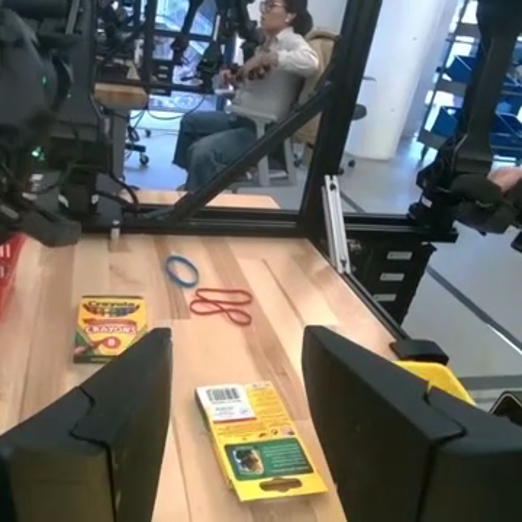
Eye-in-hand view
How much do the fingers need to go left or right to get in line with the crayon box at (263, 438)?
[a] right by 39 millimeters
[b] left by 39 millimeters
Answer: a
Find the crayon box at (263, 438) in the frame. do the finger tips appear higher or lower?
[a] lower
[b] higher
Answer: b
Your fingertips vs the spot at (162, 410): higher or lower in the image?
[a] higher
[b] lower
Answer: a
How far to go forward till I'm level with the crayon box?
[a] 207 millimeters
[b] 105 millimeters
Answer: a
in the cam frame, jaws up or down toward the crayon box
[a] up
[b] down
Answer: b
